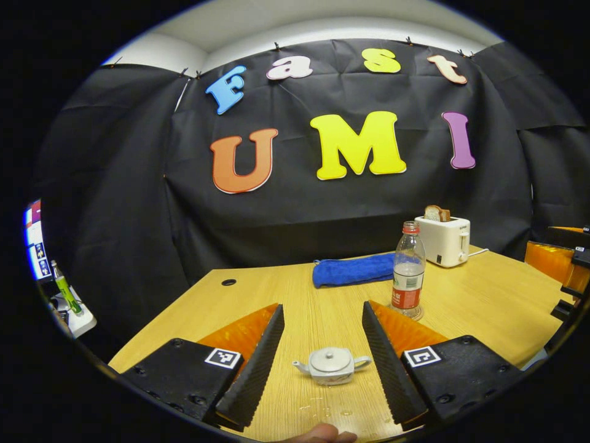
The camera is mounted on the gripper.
Operator: Which is closest to the camera between pixel (317,333) and the teapot at (332,365)?
Robot: The teapot at (332,365), it seems.
Operator: Need the farther of the white toaster at (445,239) and pixel (407,227) from the camera.
Robot: The white toaster at (445,239) is the farther one.
Operator: Give the 3D distance separating the teapot at (332,365) and the white toaster at (445,239). (in mm)
Robot: Around 499 millimeters.
Operator: Which is the more distant of the folded blue towel at (354,269) and pixel (243,130)?
Robot: I'd go with pixel (243,130).
Operator: What is the distance between the camera and pixel (259,140) (mm)?
Robot: Around 762 millimeters.
Operator: depth from camera for pixel (209,301)
(in mm)
Robot: 487 millimeters, roughly.
